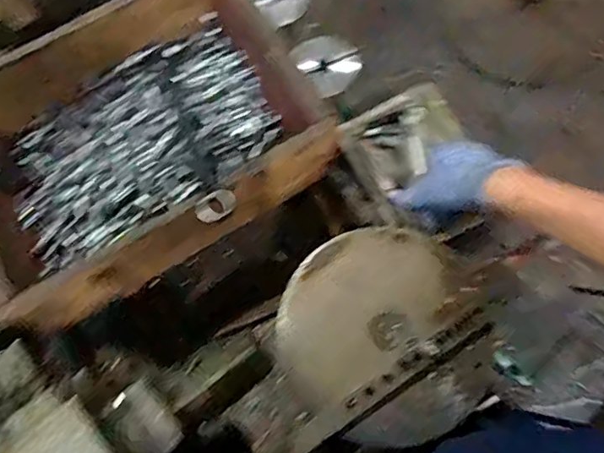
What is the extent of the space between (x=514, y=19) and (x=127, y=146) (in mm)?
1226

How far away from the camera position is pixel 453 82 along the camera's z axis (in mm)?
1567

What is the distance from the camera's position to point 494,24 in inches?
58.03

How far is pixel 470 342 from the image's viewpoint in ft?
1.594

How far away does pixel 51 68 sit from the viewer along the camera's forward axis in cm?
59.0

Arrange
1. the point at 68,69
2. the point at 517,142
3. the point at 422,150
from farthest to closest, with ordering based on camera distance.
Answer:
1. the point at 517,142
2. the point at 422,150
3. the point at 68,69

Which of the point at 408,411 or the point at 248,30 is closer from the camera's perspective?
the point at 408,411

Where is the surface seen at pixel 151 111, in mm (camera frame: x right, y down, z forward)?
(-166, -126, 598)

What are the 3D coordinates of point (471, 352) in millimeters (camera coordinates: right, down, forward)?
(146, 108, 485)

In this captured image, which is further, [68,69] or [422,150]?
[422,150]

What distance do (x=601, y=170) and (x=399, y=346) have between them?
1.295m

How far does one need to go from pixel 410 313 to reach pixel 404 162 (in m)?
0.229

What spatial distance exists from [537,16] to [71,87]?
1.206m

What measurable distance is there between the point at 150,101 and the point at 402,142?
29.5 cm

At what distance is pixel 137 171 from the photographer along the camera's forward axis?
0.597 metres

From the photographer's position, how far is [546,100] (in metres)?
1.490

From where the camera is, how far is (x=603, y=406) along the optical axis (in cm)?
70.1

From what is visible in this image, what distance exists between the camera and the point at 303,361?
1.599 ft

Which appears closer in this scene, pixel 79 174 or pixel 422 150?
pixel 79 174

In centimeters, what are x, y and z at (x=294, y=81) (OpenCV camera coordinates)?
(-0.9, -15.9, 60.2)

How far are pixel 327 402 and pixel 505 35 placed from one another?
4.247 feet

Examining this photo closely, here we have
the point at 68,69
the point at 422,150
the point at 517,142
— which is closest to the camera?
the point at 68,69

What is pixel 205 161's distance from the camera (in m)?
0.605
